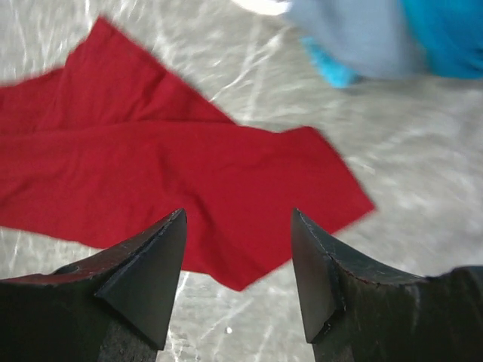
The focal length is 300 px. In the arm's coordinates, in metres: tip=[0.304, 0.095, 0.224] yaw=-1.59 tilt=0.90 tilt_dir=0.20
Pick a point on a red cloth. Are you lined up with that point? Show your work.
Red cloth: at (111, 145)
Going straight down, the gripper lands at: (293, 194)
Offset right in the image ~ -0.234 m
Offset up in the image ~ 0.063 m
Image right, in the arm's axes = (cos(yaw), sin(yaw)) = (cos(-1.59), sin(-1.59)) = (-0.019, -1.000)
Image up, in the arm's axes = (-sin(yaw), cos(yaw)) = (1.000, -0.019)
Move = offset right * image right + offset up * image up = -0.234 * (-0.019, -1.000) + 0.063 * (1.000, -0.019) = (0.067, 0.233) m
Target = tip + move = (0.304, 0.095) + (0.067, 0.233) = (0.371, 0.328) m
Length of the move = sqrt(0.067**2 + 0.233**2) = 0.242 m
Lined up (within 0.02 m)? 0.242 >= 0.02, so no
